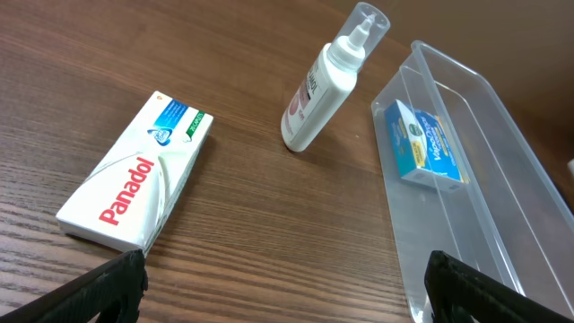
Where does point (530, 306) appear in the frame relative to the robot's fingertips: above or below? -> below
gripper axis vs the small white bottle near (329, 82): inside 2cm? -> no
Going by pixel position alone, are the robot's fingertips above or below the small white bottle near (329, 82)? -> below
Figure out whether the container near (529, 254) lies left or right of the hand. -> right
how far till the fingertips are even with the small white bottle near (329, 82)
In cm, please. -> 16.6cm
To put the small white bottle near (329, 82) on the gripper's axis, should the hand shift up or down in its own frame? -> up
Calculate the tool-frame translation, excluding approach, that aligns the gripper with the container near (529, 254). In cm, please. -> right: 23.4cm and down: 13.1cm
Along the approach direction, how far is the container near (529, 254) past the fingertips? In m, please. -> 0.141m
